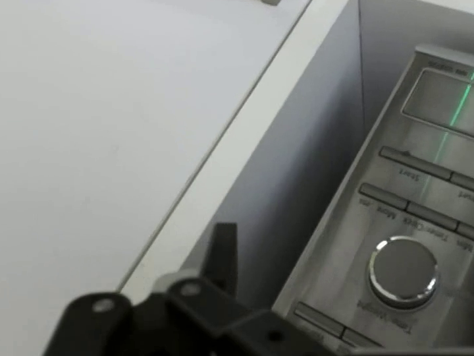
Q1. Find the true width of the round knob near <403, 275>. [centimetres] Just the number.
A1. 2.7

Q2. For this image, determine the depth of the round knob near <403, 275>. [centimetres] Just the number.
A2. 19.2

